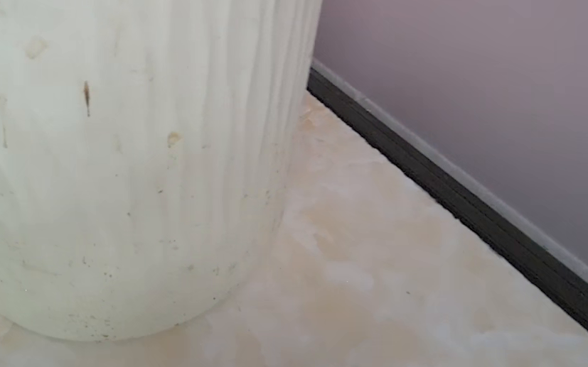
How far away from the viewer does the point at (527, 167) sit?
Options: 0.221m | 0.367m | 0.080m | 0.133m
0.367m
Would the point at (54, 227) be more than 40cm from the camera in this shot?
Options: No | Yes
No
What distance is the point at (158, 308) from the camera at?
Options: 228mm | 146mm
228mm
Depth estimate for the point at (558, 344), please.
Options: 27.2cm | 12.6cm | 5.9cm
27.2cm
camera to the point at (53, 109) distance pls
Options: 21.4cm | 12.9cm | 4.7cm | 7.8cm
12.9cm
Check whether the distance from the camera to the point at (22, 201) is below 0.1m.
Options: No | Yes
No
